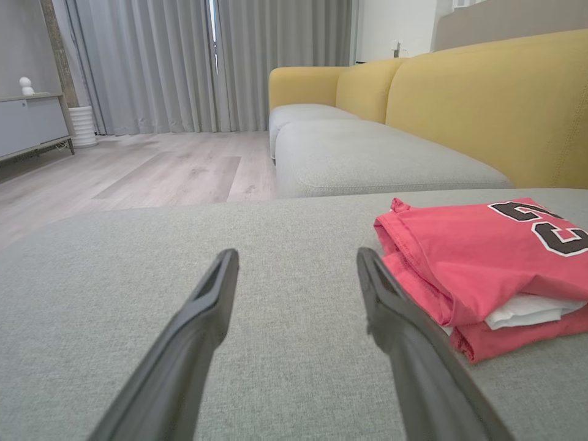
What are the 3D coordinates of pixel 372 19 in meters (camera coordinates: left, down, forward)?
(-0.676, -1.743, 2.610)

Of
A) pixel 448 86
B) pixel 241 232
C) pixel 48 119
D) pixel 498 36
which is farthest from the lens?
pixel 48 119

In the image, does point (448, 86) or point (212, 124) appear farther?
point (212, 124)

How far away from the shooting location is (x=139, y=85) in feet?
10.935

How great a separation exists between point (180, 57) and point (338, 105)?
1.900 meters

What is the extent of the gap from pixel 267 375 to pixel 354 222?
0.229m

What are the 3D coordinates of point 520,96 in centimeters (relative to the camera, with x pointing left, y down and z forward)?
(-57.4, -31.5, 74.4)

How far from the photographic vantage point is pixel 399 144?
916 millimetres

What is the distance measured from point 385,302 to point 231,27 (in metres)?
3.789

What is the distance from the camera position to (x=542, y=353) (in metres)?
0.198

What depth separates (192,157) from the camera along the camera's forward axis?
2.395 metres

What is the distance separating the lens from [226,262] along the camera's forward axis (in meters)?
0.093

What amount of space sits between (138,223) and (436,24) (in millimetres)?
1945

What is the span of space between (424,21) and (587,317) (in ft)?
6.792

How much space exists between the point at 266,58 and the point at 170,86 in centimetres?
110.5

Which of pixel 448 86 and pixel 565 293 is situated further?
pixel 448 86

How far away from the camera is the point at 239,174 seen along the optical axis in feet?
6.363

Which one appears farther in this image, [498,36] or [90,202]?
[90,202]

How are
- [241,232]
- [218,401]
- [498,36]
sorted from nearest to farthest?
[218,401] < [241,232] < [498,36]

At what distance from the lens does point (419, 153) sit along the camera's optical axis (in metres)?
0.816

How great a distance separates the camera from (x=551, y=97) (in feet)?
2.166

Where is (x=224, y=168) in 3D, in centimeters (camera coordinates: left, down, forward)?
(47.8, -36.0, 207.9)

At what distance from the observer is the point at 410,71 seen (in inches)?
53.84
